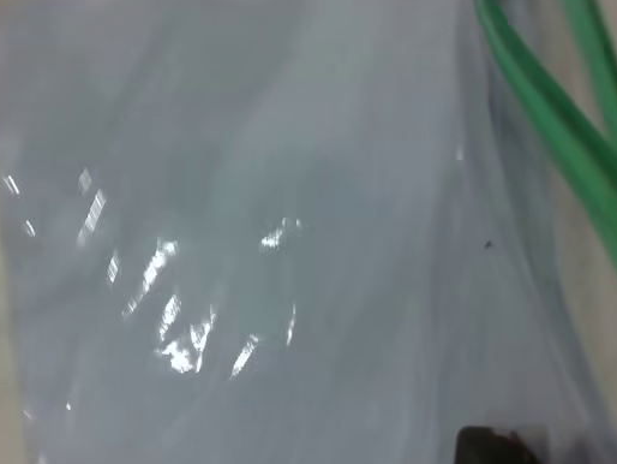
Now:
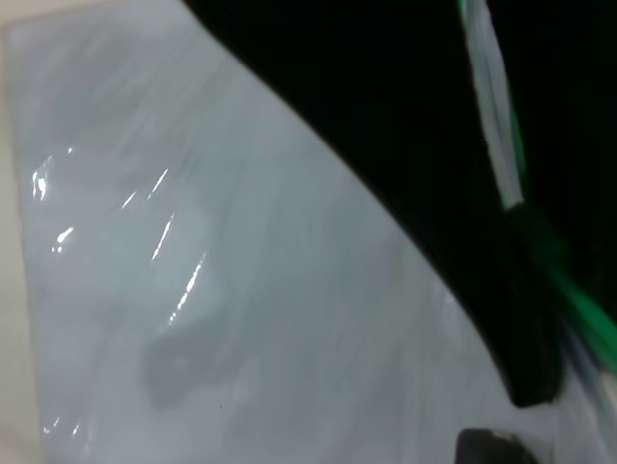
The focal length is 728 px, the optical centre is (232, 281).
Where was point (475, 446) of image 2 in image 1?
on the gripper
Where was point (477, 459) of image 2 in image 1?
on the gripper
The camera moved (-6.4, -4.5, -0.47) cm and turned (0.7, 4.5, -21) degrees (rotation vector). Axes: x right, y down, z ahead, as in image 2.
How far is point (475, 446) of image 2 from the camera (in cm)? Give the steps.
Same point in image 1: it moves with the camera, so can't triangulate
Depth ≈ 11.8 cm
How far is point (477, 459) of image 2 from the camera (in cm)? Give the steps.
Same point in image 1: it moves with the camera, so can't triangulate
Depth ≈ 11.2 cm
